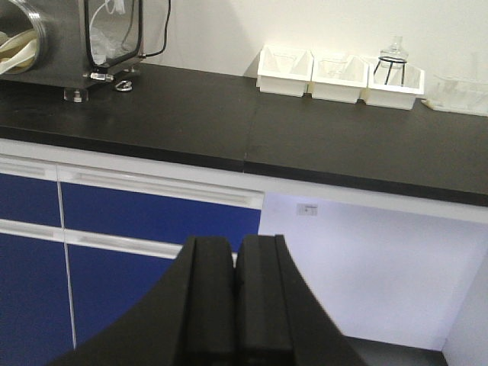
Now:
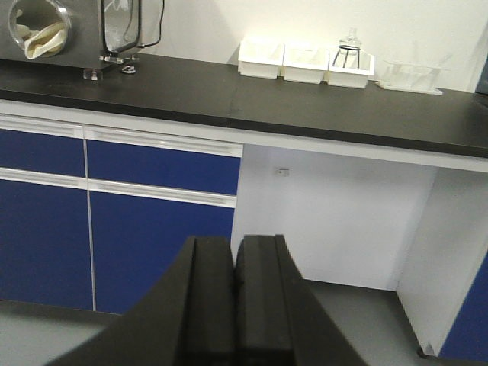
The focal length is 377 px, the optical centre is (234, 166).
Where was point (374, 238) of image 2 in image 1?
[418, 289]
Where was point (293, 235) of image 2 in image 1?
[319, 282]
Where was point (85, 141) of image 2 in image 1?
[59, 184]
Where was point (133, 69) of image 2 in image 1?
[129, 86]
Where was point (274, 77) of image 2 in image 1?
[300, 94]
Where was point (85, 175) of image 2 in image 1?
[61, 225]
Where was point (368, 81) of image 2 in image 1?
[415, 101]
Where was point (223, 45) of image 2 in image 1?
[239, 53]
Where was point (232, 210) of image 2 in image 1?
hidden
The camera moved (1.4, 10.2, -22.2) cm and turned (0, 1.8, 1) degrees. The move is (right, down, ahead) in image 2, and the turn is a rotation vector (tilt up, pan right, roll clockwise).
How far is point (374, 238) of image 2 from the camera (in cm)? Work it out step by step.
Match in image 1: (418, 289)
Lens distortion: small
With the camera's turn undone = (418, 289) rotated by (0, -1.8, -1) degrees = (406, 284)
Disparity in y = 284 - 238 = 46 px
Pixels from centre = 284 - 166 = 118 px
Depth = (focal length × move down - pixels from centre × move ahead) / disparity = (377 × 10.2 - 118 × (-22.2)) / 46 = (3845.4 - (-2619.6)) / 46 = 6465 / 46 = 140.5 cm
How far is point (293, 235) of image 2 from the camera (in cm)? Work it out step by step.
Match in image 1: (319, 282)
Lens distortion: small
With the camera's turn undone = (319, 282) rotated by (0, -1.8, -1) degrees = (309, 280)
Disparity in y = 280 - 235 = 45 px
Pixels from centre = 280 - 166 = 114 px
Depth = (focal length × move down - pixels from centre × move ahead) / disparity = (377 × 10.2 - 114 × (-22.2)) / 45 = (3845.4 - (-2530.8)) / 45 = 6376.2 / 45 = 141.7 cm
